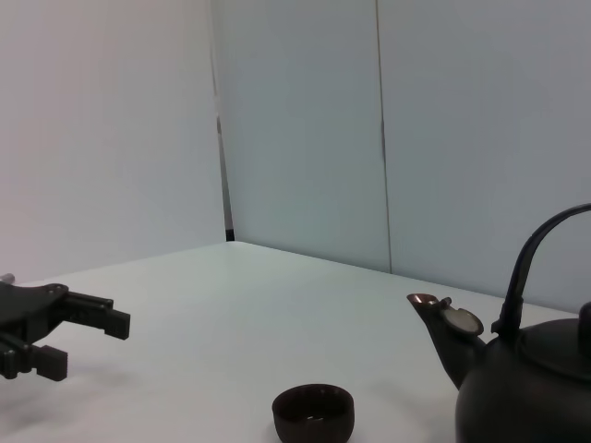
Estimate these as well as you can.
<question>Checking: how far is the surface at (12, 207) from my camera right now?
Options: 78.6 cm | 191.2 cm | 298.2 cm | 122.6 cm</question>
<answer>78.6 cm</answer>
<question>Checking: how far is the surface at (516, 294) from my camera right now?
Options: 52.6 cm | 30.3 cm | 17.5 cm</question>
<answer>30.3 cm</answer>
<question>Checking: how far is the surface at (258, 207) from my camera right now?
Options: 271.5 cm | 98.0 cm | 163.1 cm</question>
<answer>98.0 cm</answer>
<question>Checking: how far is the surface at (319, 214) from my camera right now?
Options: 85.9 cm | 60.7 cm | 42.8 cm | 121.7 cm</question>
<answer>85.9 cm</answer>
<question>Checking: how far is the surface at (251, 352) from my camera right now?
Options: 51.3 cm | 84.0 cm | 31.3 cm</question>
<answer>51.3 cm</answer>
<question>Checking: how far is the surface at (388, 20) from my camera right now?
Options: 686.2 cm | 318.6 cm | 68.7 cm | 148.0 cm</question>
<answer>68.7 cm</answer>
